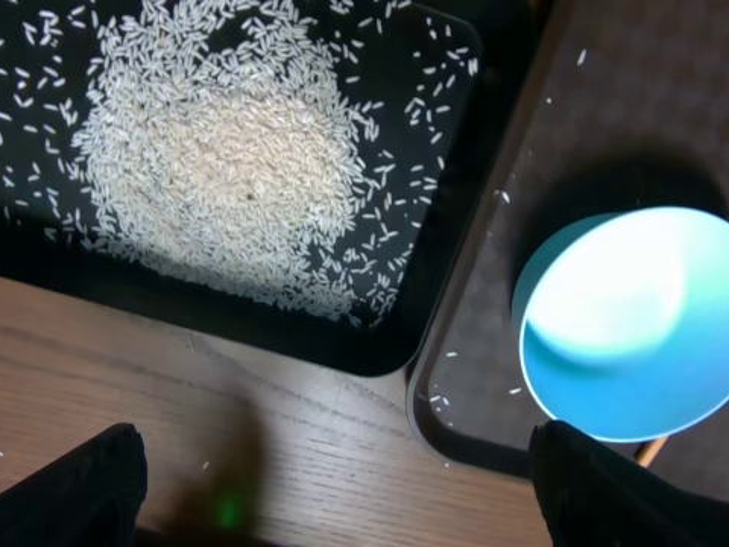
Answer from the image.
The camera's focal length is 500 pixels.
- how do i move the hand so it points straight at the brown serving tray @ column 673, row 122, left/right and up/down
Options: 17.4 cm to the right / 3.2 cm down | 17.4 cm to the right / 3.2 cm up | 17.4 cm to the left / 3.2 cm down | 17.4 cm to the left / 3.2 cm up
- 17.4 cm to the right / 3.2 cm up
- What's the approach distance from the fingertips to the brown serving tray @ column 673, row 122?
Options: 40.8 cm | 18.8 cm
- 18.8 cm
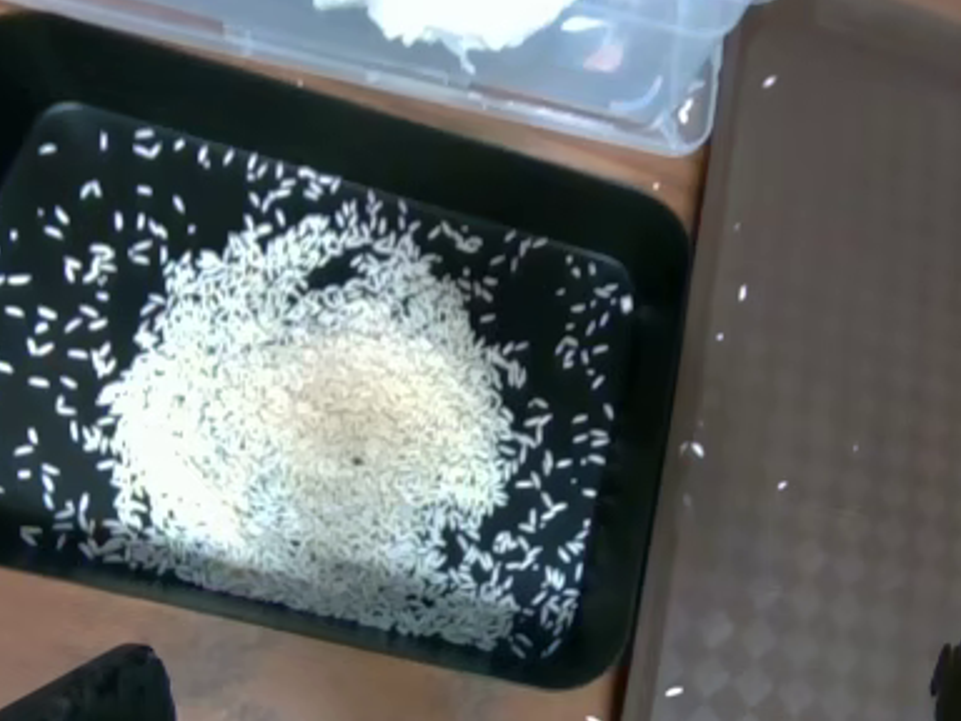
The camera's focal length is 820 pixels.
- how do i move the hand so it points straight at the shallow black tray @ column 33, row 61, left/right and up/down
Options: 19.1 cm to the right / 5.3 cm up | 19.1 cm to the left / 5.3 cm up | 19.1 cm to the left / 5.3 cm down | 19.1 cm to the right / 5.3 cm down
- 19.1 cm to the left / 5.3 cm up
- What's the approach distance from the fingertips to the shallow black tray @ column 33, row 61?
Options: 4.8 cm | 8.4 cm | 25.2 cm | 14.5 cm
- 25.2 cm
